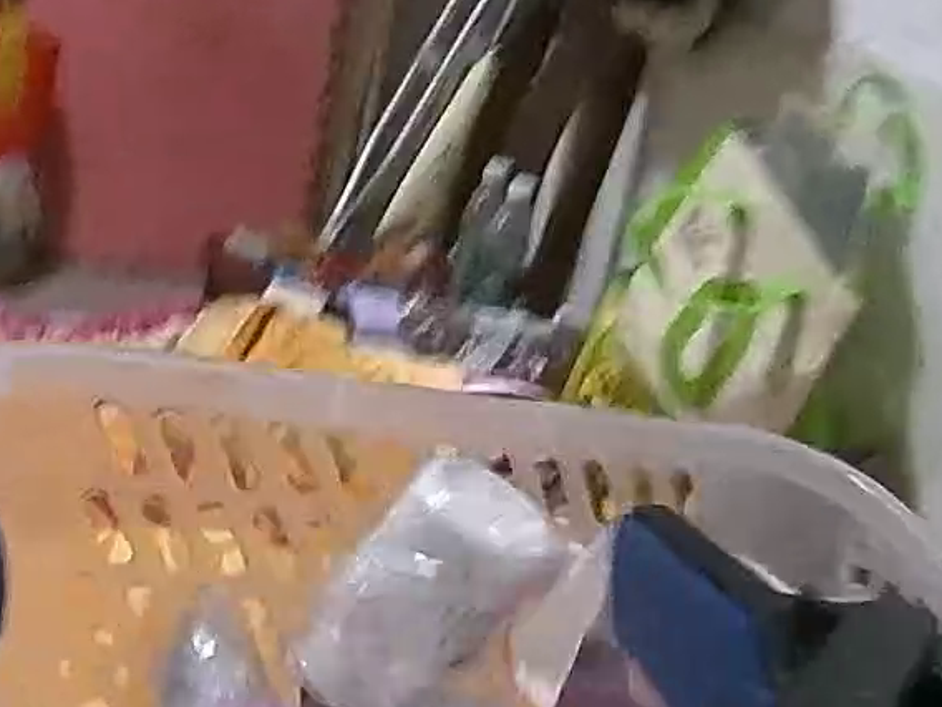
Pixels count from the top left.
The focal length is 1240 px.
### I'm wondering whether the wrapped white roll is less wide than 6 cm.
Yes

### Estimate the camera's range to the wrapped white roll. Answer in cm. Round it.
Roughly 29 cm from the viewpoint.

### Give me a length estimate for the wrapped white roll. Answer in cm. Round it.
Looks like 7 cm.

